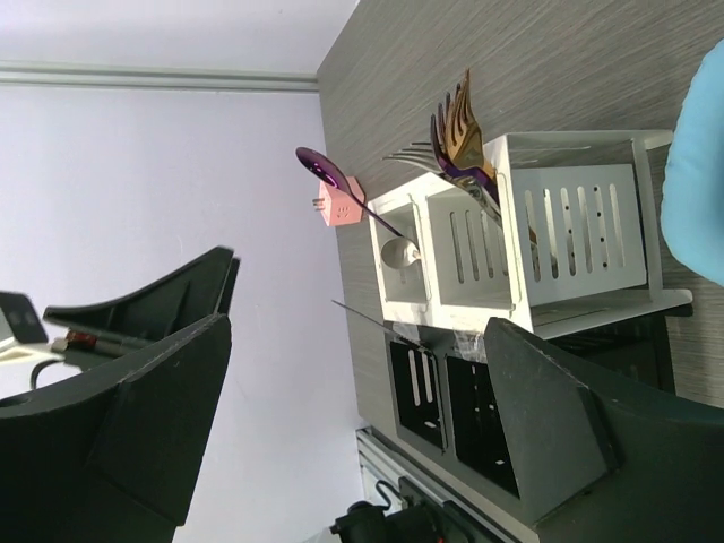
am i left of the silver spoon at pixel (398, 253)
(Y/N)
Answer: Y
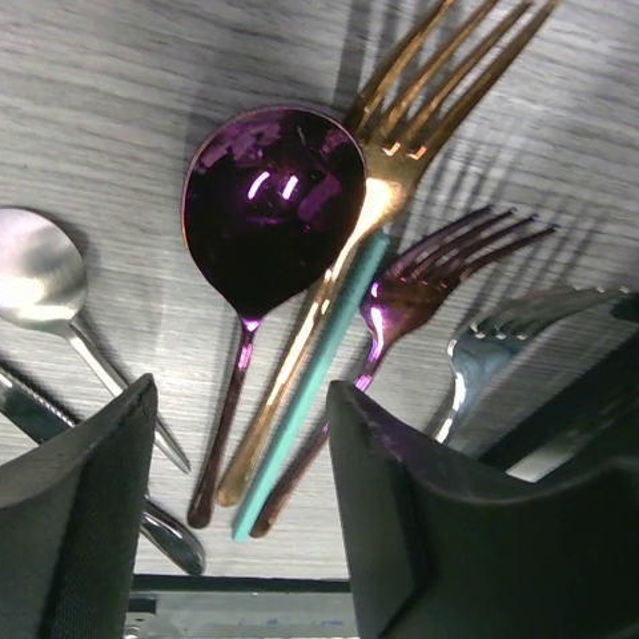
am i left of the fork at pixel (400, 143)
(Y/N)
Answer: Y
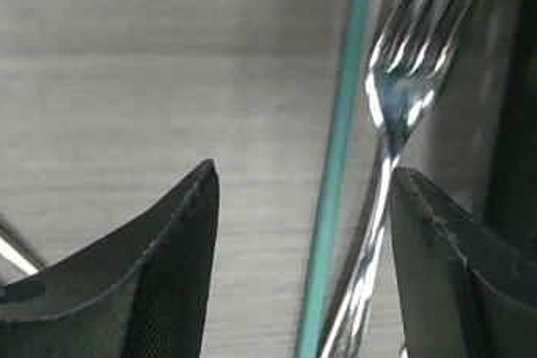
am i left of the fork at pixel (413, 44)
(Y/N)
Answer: Y
